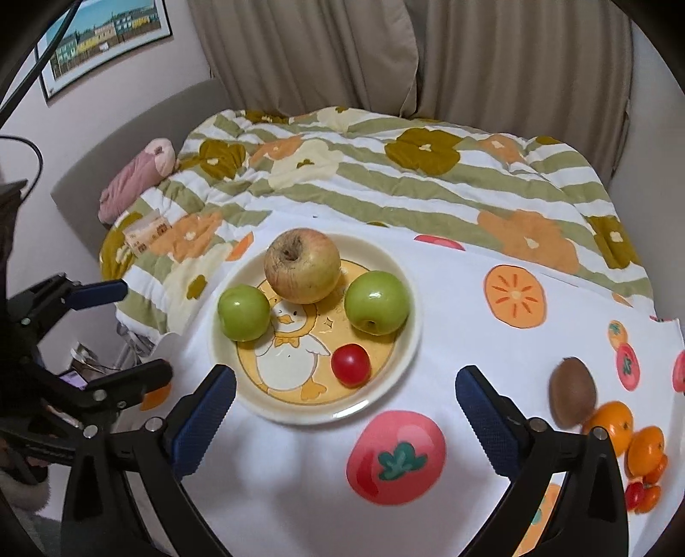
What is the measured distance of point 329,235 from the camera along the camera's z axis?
278mm

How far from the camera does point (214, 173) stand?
80.0 cm

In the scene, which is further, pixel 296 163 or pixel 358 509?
pixel 296 163

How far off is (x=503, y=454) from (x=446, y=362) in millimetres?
157

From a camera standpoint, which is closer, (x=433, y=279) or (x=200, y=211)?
(x=433, y=279)

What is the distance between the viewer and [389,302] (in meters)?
0.202

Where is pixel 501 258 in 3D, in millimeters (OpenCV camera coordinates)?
(194, -42, 279)

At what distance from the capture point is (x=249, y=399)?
187 millimetres

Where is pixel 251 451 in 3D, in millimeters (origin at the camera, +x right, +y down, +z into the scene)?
(-79, 137, 187)

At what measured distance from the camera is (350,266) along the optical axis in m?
0.278

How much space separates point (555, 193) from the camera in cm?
52.0

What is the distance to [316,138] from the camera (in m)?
0.840

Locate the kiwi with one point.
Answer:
(573, 392)

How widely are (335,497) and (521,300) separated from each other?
26.1cm

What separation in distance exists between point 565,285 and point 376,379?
26.1 cm

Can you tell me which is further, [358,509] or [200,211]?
[200,211]

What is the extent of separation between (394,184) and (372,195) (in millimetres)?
73

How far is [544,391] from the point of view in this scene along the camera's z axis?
178mm
